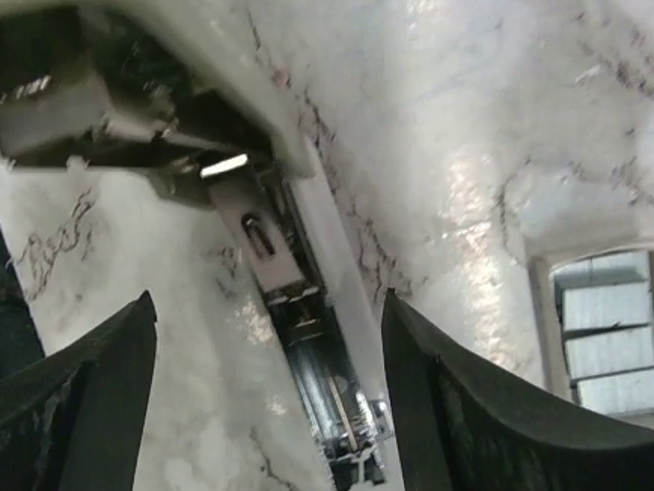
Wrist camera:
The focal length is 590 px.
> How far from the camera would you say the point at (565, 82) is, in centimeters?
15.7
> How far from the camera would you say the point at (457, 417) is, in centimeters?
8.1
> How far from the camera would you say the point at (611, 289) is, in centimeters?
16.1
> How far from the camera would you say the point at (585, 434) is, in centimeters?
6.7
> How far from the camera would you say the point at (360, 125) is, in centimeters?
16.2
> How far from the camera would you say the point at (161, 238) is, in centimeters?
17.4
